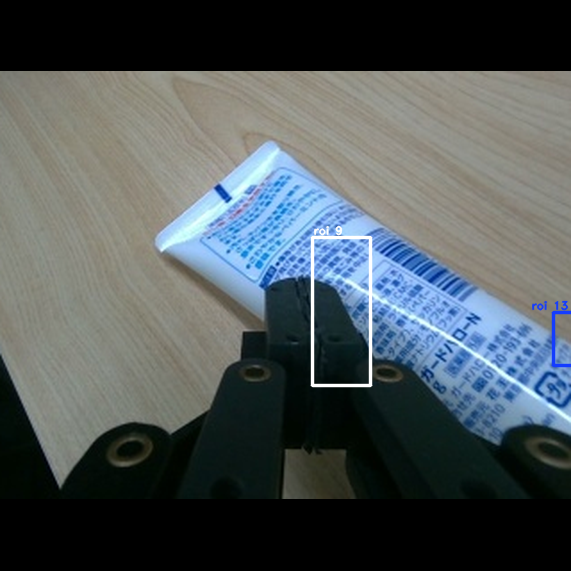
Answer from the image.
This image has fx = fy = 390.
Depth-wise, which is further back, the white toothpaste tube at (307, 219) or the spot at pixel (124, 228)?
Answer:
spot at pixel (124, 228)
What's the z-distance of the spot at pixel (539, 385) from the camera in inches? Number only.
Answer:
3.3
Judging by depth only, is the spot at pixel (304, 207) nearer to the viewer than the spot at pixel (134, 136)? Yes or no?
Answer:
yes
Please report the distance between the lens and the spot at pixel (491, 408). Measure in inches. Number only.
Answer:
3.3
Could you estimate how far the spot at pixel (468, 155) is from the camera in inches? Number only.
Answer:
5.9
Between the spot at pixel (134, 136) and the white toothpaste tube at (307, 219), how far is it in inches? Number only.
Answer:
4.0
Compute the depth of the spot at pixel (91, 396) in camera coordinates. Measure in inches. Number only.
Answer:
5.1
